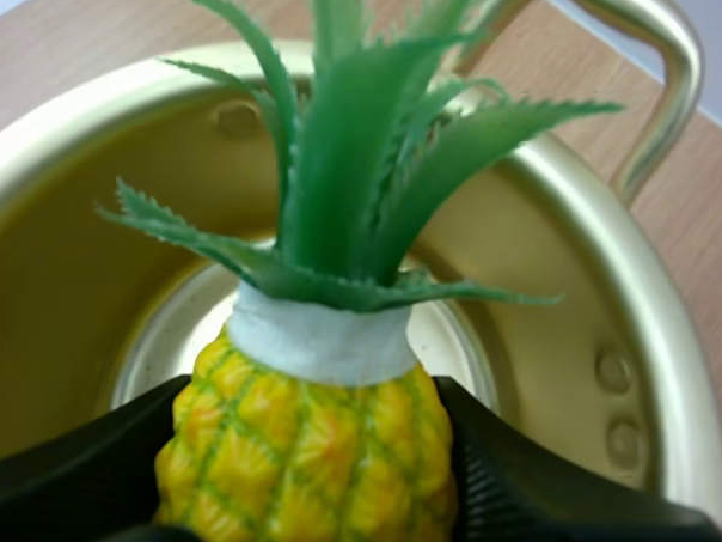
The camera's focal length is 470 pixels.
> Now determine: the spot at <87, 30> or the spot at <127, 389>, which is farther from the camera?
the spot at <87, 30>
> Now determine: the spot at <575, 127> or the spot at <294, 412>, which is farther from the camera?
the spot at <575, 127>
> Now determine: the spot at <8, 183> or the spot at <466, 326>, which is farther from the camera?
the spot at <466, 326>
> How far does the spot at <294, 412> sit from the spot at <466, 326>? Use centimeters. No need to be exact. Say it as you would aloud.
nine centimetres
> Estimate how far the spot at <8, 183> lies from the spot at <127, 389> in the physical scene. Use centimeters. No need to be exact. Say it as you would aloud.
eight centimetres
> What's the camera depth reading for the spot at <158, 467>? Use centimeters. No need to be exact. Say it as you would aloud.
nine centimetres
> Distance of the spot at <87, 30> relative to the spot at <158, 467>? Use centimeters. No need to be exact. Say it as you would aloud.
nineteen centimetres
